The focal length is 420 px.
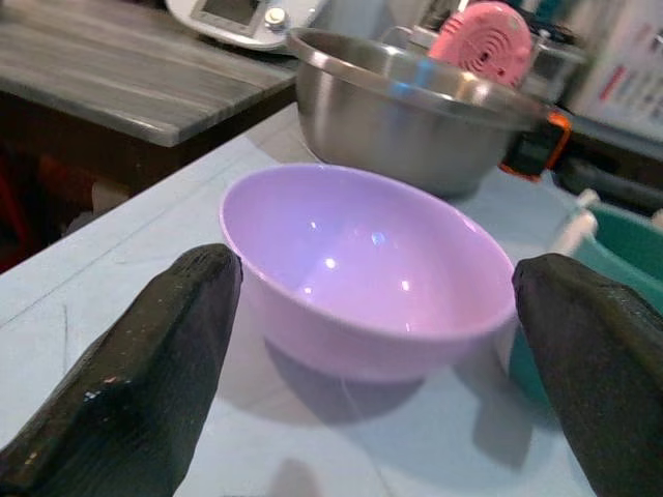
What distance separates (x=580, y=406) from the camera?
0.247ft

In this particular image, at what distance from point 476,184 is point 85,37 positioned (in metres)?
0.529

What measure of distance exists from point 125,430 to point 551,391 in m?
0.079

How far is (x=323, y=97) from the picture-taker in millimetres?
372

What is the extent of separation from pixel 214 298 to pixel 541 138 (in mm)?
526

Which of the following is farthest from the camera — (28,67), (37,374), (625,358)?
(28,67)

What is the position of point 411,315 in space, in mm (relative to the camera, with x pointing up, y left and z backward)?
(-40, -44, -233)

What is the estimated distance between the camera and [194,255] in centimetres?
9.0

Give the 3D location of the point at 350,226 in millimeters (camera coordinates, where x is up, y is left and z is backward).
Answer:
(10, -11, -258)

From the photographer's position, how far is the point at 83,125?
1.346 feet

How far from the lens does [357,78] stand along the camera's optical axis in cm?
32.9

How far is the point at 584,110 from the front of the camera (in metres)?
0.566

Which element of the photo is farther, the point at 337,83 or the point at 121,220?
the point at 337,83

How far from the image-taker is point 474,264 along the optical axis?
22.3cm

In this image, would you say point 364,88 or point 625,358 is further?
point 364,88

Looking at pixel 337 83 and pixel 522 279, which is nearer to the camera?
pixel 522 279

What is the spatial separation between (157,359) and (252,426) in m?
0.123

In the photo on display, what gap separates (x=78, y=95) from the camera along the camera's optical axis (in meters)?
0.392

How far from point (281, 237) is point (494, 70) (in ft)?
1.522

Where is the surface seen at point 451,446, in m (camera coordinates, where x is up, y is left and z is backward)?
(-0.091, -0.053, -0.187)

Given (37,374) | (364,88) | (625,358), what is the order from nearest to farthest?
1. (625,358)
2. (37,374)
3. (364,88)

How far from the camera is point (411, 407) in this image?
19.8cm

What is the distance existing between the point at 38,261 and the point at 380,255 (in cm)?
18.4
